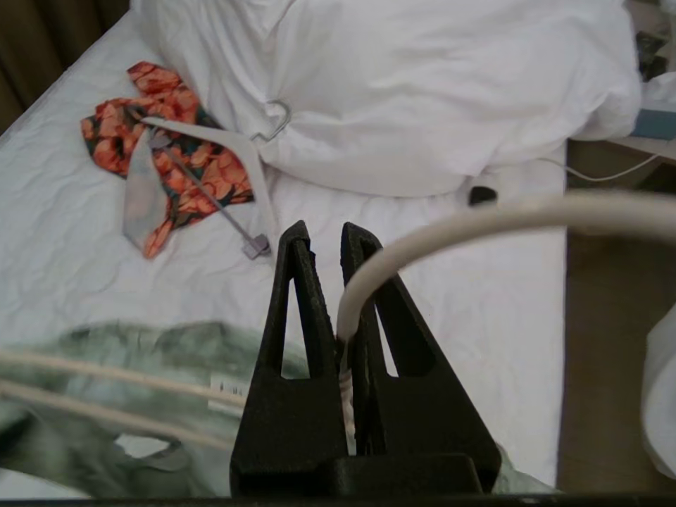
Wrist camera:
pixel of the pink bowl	Not in frame
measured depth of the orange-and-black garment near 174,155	0.895 m
